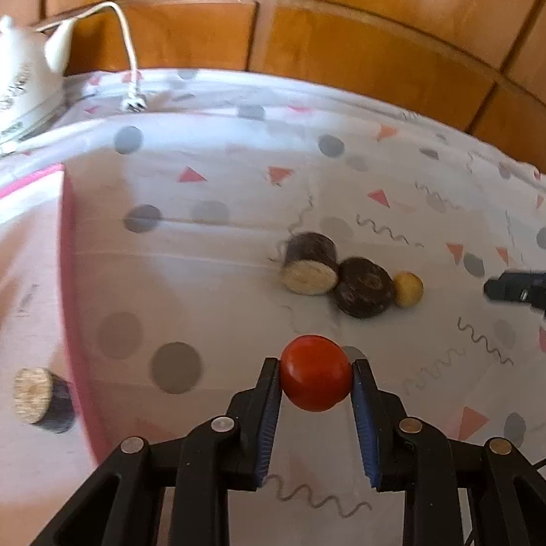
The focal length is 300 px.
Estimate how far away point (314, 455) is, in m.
0.145
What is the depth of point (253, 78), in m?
0.343
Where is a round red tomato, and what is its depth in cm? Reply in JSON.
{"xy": [315, 370], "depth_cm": 10.5}
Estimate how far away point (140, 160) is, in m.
0.234
